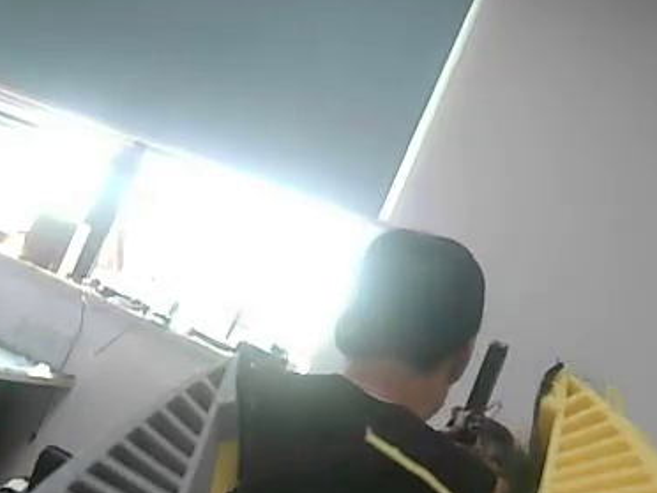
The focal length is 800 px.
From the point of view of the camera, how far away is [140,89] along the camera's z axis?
1990 millimetres

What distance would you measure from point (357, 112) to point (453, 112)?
8.63 inches

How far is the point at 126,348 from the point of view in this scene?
201.9 centimetres

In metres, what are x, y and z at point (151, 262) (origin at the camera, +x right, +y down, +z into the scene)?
(-0.452, 0.040, 2.050)

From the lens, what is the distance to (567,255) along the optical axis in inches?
65.80

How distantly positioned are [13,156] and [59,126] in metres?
0.16

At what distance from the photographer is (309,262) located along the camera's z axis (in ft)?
6.36

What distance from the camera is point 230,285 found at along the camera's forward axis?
1.98 m

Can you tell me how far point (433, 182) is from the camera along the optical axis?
5.807 ft

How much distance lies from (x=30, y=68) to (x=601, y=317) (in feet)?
4.99

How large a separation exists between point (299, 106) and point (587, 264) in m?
0.74

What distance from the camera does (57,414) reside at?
2.02 meters

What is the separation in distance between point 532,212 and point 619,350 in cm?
32.9

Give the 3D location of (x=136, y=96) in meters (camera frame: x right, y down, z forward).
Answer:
(-0.476, -0.373, 1.988)

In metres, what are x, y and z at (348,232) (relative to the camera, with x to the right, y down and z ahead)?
(0.049, -0.034, 1.934)

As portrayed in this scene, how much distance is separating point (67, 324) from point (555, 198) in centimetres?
123.9

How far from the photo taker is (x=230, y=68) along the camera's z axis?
1946 millimetres

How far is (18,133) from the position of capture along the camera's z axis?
7.275ft
